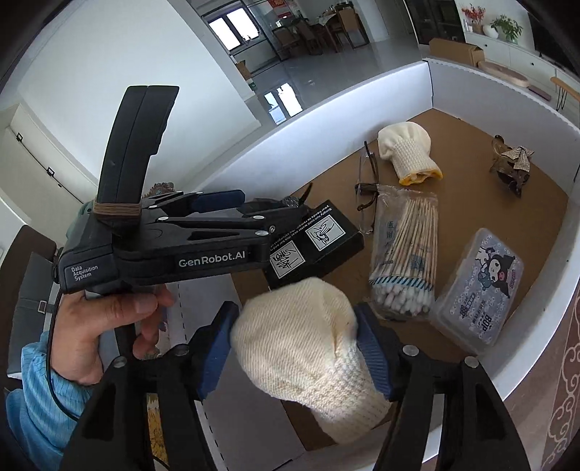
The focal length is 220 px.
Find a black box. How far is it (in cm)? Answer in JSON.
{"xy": [327, 239], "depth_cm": 20.1}
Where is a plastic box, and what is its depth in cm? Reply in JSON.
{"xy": [482, 274], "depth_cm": 11.8}
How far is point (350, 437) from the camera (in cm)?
9.3
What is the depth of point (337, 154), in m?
0.281
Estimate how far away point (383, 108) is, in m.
0.254
